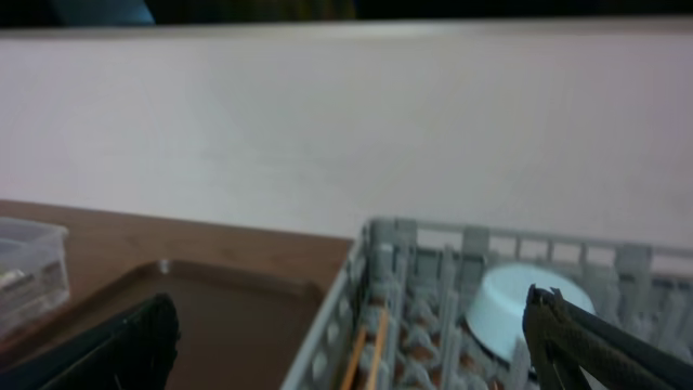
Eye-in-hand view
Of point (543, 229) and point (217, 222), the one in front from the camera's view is point (543, 229).
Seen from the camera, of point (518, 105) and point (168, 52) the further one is point (168, 52).
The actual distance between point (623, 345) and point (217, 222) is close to 73 cm.
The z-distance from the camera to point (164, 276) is 52 cm.
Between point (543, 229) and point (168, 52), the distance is 73 cm.
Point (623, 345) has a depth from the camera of 6 cm.
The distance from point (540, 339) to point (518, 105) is 54 cm.
